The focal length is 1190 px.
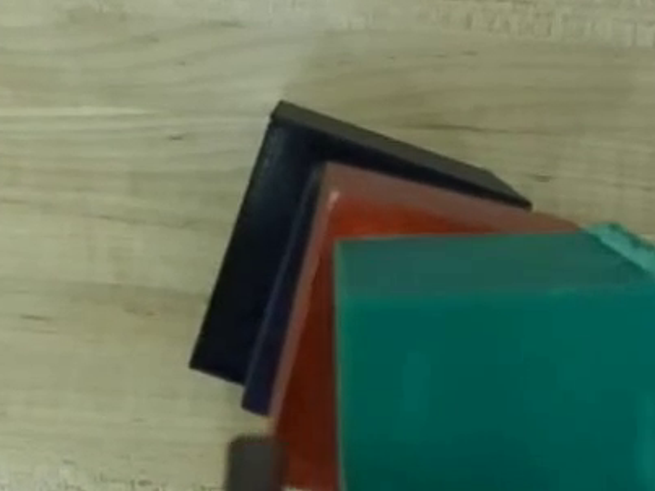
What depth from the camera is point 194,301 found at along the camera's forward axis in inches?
14.32

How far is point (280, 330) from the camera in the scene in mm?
290

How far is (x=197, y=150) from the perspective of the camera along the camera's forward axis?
0.357 m

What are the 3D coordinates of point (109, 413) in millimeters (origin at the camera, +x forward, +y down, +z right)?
(370, 53, -69)

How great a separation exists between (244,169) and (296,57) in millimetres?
36

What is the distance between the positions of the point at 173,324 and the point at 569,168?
12.7cm

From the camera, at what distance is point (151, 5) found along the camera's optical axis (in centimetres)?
35.1

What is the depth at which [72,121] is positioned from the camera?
1.167 ft

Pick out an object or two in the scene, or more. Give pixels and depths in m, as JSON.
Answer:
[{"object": "green cube", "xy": [525, 443], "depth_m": 0.160}]

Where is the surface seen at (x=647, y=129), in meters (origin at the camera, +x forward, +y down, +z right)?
(0.354, -0.033, 0.092)

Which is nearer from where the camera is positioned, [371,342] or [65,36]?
[371,342]

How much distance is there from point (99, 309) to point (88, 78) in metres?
0.069

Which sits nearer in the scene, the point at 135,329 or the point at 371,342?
the point at 371,342

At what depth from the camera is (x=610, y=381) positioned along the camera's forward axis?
0.157 meters

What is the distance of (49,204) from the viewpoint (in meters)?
0.360

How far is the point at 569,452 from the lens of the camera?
0.160m

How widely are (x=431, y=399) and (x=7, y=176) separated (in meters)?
0.231
